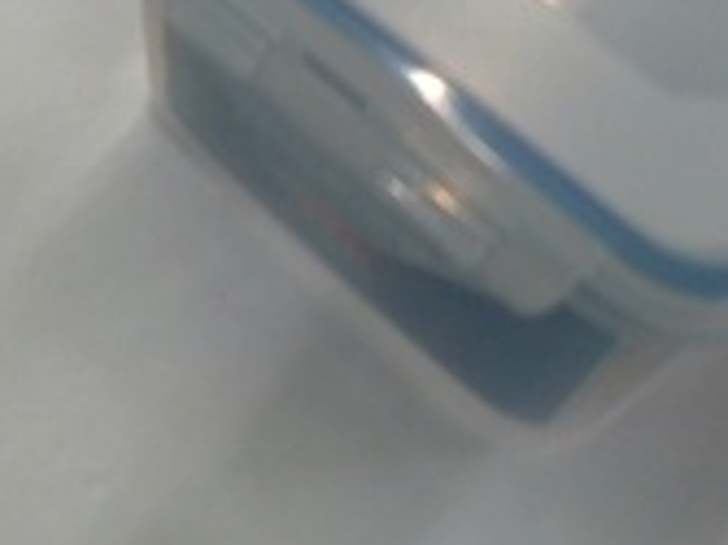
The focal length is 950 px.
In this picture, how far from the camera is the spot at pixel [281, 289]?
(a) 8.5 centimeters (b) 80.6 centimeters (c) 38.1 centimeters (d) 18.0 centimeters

(d) 18.0 centimeters

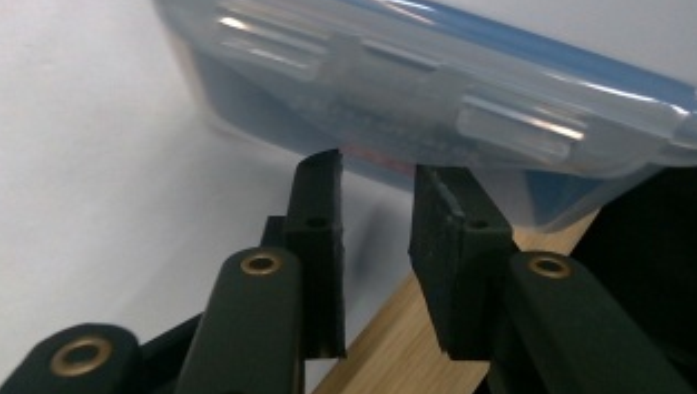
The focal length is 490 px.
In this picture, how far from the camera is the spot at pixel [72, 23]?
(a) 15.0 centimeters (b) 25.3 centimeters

(a) 15.0 centimeters

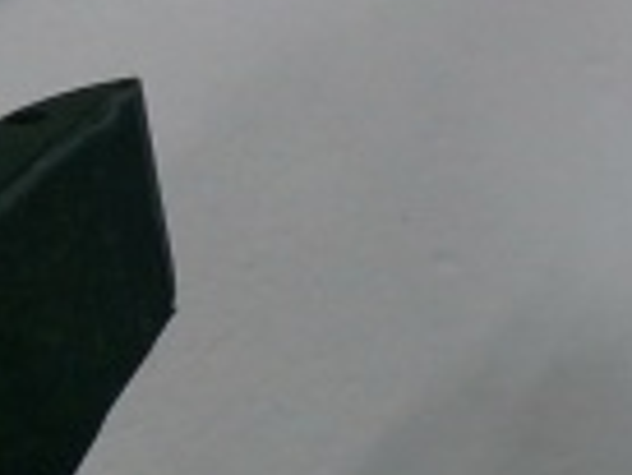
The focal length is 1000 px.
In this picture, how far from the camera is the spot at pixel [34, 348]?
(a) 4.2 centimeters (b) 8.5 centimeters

(b) 8.5 centimeters

